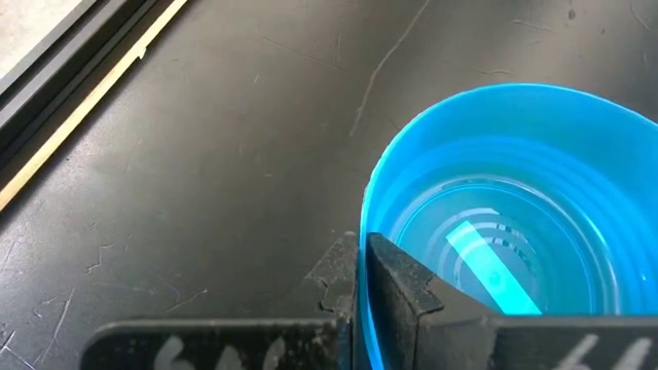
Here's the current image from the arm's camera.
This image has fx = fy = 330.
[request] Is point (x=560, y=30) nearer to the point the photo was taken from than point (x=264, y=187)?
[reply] no
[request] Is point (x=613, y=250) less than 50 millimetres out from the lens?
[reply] no
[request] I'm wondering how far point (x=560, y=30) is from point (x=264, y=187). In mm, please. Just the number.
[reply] 172
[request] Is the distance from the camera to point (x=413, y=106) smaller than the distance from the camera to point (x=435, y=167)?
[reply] no
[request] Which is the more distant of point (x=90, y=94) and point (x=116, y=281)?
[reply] point (x=90, y=94)
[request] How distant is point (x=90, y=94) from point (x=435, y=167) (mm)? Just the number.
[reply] 169
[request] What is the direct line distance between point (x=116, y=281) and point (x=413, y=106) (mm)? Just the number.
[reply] 152
